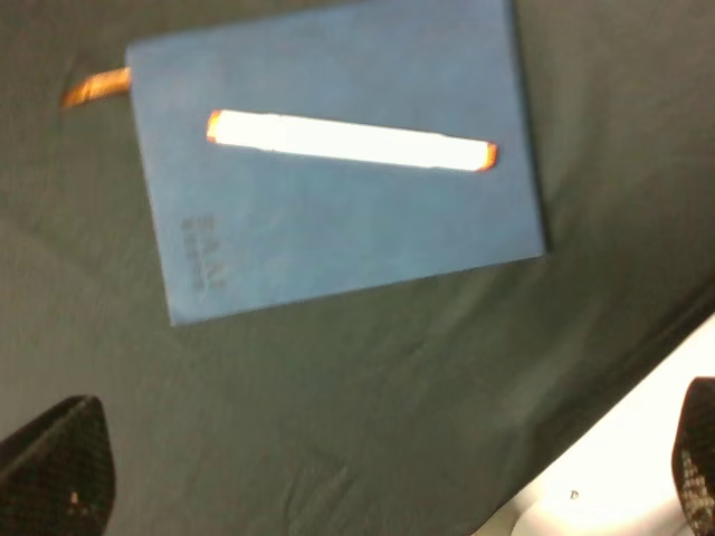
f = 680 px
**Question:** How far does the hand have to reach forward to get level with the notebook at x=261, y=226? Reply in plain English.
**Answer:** 25.4 cm from the fingertips.

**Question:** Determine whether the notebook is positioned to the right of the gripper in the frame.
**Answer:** no

